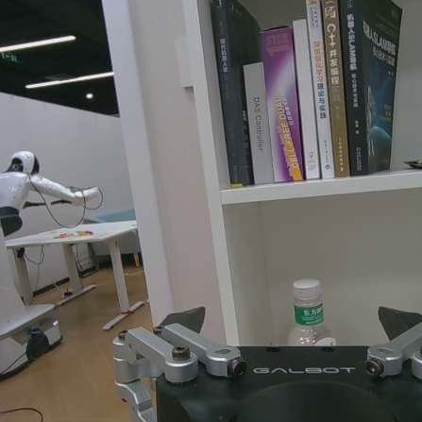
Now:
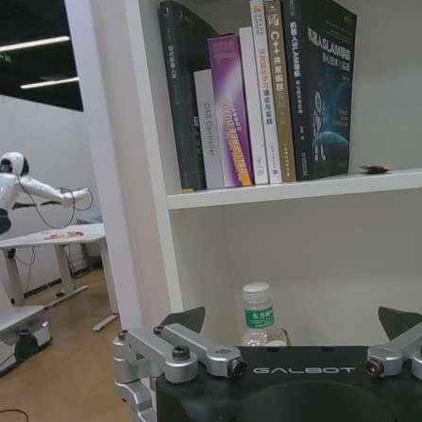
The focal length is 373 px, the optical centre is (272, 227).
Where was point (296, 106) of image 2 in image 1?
[352, 99]
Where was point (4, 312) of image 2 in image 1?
[16, 310]
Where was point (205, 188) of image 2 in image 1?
[253, 183]
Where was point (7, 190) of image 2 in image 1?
[18, 189]
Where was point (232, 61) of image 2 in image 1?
[285, 54]
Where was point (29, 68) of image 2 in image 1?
[34, 68]
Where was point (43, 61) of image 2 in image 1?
[50, 61]
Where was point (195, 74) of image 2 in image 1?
[245, 67]
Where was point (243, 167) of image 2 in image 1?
[294, 162]
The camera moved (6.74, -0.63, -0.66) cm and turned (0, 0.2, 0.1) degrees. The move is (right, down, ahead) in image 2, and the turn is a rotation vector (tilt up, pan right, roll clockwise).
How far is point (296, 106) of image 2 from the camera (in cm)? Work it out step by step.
In image 1: (352, 99)
Lens distortion: small
Corrected for the turn = (352, 99) rotated by (0, -0.2, -0.1) degrees = (350, 99)
Parallax in x = 350 - 296 = 54 px
Pixels from centre = 350 - 272 = 78 px
Depth = (focal length · move right - pixels from centre · move ahead) / parallax = (373 · 6.74 - 78 · (-0.66)) / 54 = (2514.02 - (-51.48)) / 54 = 2565.5 / 54 = 47.5 cm
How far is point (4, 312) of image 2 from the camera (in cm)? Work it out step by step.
In image 1: (16, 310)
Lens distortion: small
Corrected for the turn = (16, 310) rotated by (0, -0.2, -0.1) degrees = (14, 311)
Parallax in x = 14 - 4 = 10 px
Pixels from centre = 14 - 272 = -258 px
Depth = (focal length · move right - pixels from centre · move ahead) / parallax = (373 · 6.74 - (-258) · (-0.66)) / 10 = (2514.02 - 170.28) / 10 = 2343.74 / 10 = 234.4 cm
